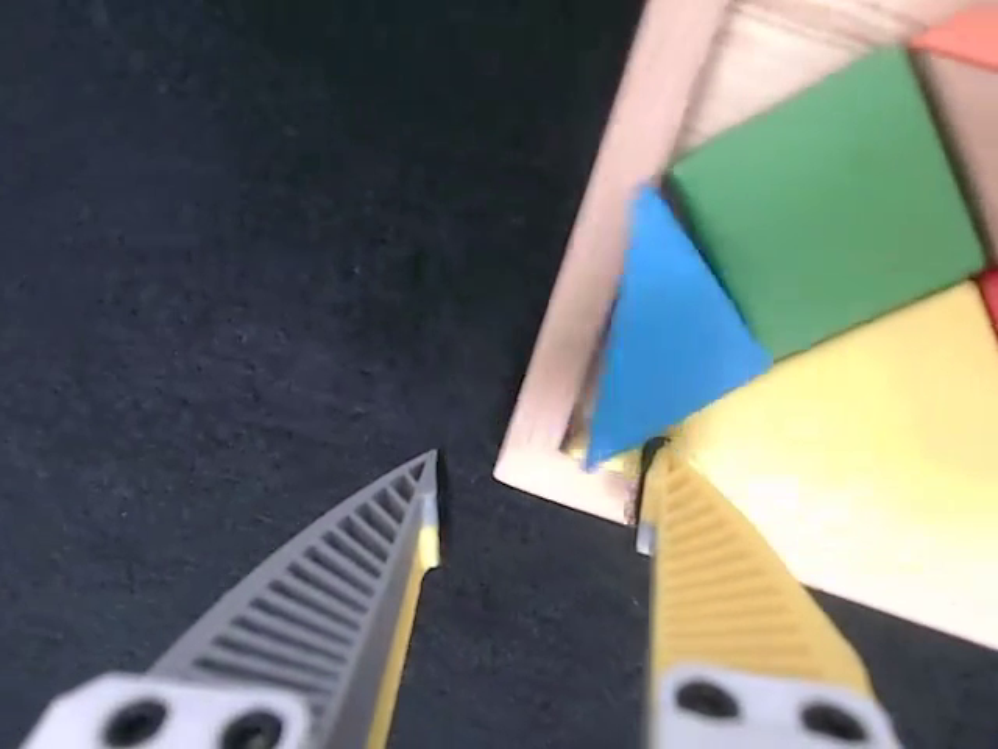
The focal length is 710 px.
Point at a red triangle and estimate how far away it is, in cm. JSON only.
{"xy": [964, 38], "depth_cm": 9.7}
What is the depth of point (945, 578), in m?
0.122
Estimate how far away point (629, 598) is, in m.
0.139
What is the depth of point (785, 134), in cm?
10.4
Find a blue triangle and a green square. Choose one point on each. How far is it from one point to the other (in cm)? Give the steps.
Blue triangle: pixel (680, 347), depth ≈ 11.3 cm
Green square: pixel (822, 206), depth ≈ 10.7 cm
Gap in the image plane ≈ 2.8 cm
Depth gap = 11.3 − 10.7 = 0.6 cm
Distance = √(gap in the image plane² + depth gap²) = √(2.8² + 0.6²) = 2.9 cm
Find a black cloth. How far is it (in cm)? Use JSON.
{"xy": [286, 214], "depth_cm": 12.4}
